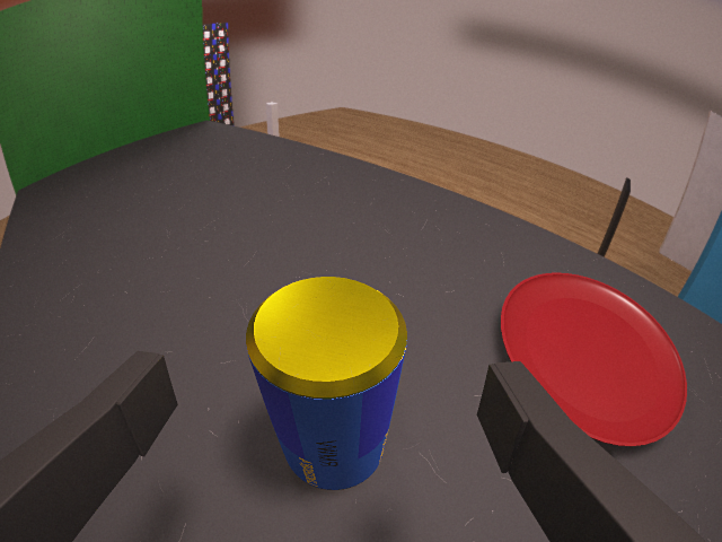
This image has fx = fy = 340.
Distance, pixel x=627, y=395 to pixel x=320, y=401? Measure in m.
0.283
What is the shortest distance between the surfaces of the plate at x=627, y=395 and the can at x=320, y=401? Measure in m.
0.114
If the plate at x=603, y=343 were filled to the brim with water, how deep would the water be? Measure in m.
0.013
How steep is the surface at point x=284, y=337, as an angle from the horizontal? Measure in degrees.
0
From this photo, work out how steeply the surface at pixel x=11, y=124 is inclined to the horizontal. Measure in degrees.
90
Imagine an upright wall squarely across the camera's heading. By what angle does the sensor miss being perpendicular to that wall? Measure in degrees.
53
